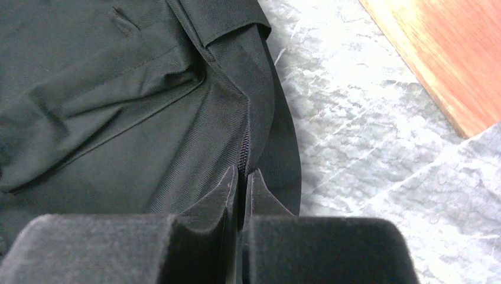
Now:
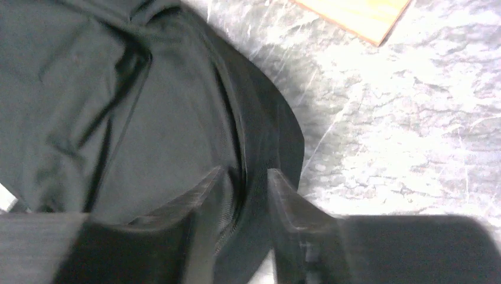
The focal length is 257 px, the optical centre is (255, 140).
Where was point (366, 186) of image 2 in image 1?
hidden
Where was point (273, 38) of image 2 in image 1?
[364, 80]
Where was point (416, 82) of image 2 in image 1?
[479, 184]
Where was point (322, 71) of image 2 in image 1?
[398, 137]
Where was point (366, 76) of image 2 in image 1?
[438, 159]
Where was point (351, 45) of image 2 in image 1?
[437, 124]
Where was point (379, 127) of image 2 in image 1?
[429, 210]
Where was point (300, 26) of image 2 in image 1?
[396, 82]
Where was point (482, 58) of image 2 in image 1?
out of view
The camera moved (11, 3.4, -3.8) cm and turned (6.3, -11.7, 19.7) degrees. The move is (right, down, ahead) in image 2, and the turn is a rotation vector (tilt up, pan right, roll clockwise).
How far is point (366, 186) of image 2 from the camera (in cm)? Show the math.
Match in image 1: hidden, so can't triangulate
Depth by eye ≈ 23.6 cm
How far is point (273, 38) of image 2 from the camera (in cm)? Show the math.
Match in image 1: (364, 80)
Lens distortion: small
With the camera's turn undone = (364, 80) rotated by (-6.3, 11.7, -19.7) degrees = (402, 59)
Disparity in x = 402 − 273 = 129 px
Pixels from centre = 402 − 255 = 147 px
Depth = (focal length × move right − pixels from centre × move ahead) / disparity = (257 × 11 − 147 × (-3.8)) / 129 = (2827 − (-558.6)) / 129 = 3385.6 / 129 = 26.2 cm
